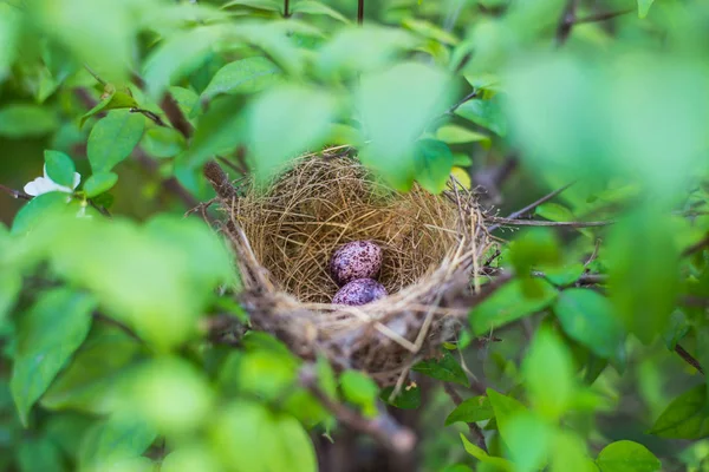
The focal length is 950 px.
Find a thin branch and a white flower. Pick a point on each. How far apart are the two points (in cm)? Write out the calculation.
Thin branch: at (544, 223), depth ≈ 34.7 cm
White flower: at (49, 184), depth ≈ 33.7 cm
Difference in the image plane ≈ 17.9 cm
Depth difference = 34.7 − 33.7 = 1.0 cm
Straight-line distance = √(difference in the image plane² + depth difference²) = √(17.9² + 1.0²) = 17.9 cm
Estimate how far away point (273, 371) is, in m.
0.239
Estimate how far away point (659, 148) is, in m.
0.211
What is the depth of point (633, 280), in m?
0.230
